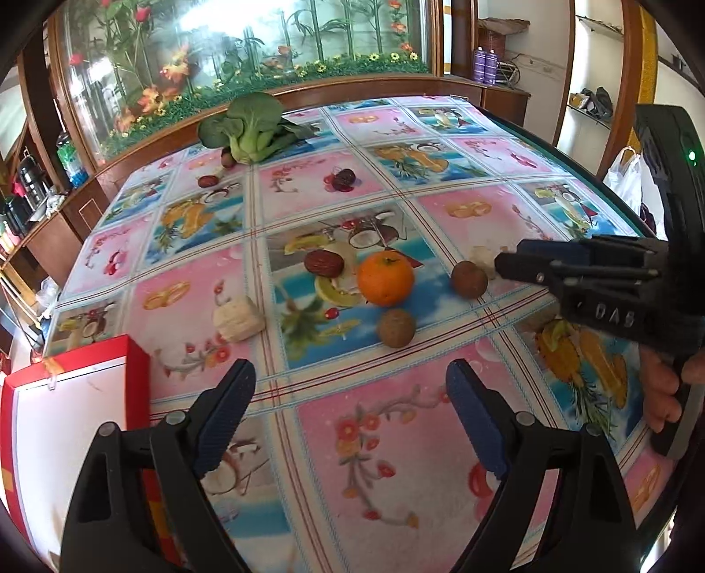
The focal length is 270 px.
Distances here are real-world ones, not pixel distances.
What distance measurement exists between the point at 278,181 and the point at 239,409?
9.88 inches

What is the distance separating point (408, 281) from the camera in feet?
0.49

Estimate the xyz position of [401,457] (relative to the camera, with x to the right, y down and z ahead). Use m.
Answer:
(0.025, 0.079, 0.110)

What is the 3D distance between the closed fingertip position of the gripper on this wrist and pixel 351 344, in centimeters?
2.1

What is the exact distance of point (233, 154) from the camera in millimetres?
296

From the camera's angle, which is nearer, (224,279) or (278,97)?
(224,279)

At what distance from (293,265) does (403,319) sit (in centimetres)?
9.4

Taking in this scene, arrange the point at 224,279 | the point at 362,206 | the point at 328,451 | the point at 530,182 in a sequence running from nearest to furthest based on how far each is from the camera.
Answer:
the point at 328,451
the point at 224,279
the point at 362,206
the point at 530,182

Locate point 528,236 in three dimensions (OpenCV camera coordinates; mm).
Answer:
(158, -48, 197)

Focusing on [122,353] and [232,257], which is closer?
[122,353]

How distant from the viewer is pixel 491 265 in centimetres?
16.3

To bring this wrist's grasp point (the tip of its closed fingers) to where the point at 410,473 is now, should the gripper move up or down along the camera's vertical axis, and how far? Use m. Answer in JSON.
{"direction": "down", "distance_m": 0.051}

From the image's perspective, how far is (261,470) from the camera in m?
0.11

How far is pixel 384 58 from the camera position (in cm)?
89.4

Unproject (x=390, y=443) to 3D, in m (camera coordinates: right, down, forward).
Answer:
(0.020, 0.074, 0.115)

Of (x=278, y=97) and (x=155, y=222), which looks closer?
(x=155, y=222)

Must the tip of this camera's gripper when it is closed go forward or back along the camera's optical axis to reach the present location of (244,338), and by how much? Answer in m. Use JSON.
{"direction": "forward", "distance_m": 0.020}

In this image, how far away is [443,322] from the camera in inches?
6.06

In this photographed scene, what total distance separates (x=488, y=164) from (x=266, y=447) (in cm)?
36.2

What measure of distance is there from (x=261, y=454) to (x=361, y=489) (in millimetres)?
52

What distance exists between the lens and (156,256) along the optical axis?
0.22 metres

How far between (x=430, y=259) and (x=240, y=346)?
140 mm

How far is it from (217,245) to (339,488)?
0.21 metres

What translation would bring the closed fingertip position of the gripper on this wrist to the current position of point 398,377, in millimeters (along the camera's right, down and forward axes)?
(27, 11, 5)

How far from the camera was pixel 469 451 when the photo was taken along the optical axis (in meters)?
0.11

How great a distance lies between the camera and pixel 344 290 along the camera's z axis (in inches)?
6.90

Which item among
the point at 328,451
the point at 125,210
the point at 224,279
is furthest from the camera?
the point at 125,210
